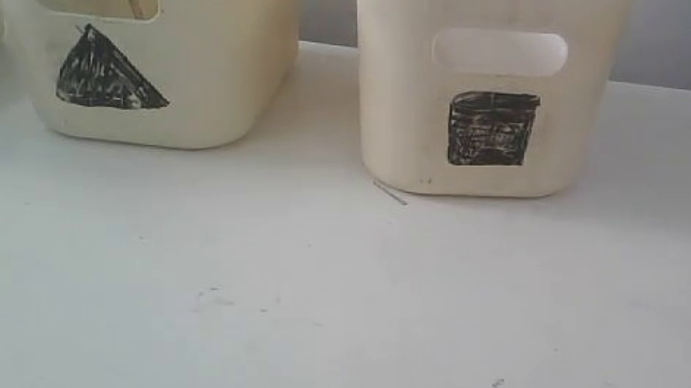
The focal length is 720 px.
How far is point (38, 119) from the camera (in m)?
0.572
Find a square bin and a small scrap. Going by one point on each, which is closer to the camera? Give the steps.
Square bin: at (494, 88), depth: about 44.3 cm
Small scrap: at (391, 195), depth: about 50.5 cm
Depths: 44.3 < 50.5
Closer: square bin
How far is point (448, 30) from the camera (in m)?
0.421
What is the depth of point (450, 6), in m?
0.402
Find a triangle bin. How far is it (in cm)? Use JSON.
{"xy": [155, 47], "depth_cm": 48.2}
